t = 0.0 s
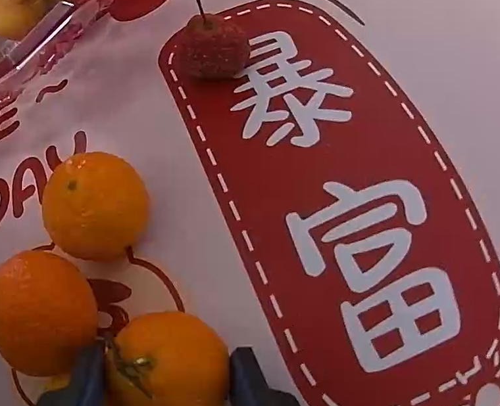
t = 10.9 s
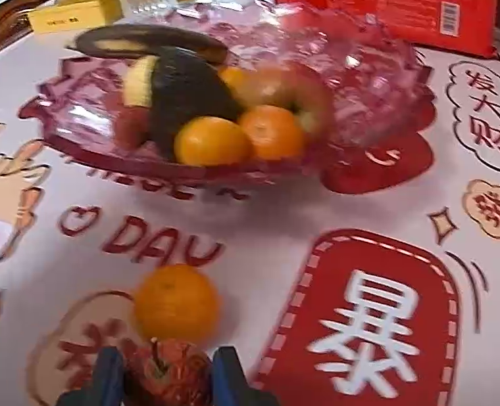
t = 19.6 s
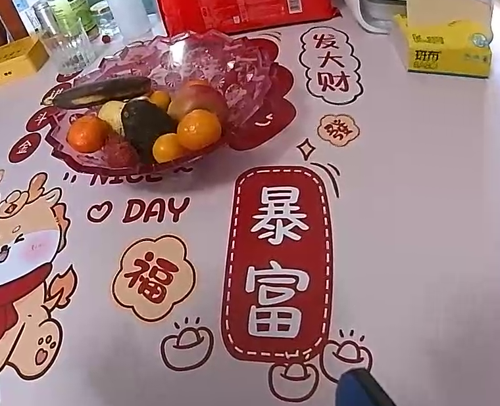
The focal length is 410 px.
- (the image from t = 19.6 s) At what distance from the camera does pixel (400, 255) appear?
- approximately 351 mm
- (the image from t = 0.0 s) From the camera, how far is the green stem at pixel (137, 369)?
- approximately 101 mm
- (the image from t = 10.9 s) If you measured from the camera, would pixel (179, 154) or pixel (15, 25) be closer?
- pixel (179, 154)
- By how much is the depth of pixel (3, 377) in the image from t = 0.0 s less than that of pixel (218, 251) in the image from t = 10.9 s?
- 94 mm
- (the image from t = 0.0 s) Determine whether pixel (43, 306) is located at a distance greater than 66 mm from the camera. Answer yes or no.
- yes
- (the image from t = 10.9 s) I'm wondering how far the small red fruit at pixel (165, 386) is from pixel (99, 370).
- approximately 21 mm
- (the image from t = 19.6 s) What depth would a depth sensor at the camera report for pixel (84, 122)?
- approximately 407 mm
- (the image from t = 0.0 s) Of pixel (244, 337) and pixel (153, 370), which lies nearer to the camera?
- pixel (153, 370)
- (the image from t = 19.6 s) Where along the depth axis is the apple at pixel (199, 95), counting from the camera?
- approximately 429 mm
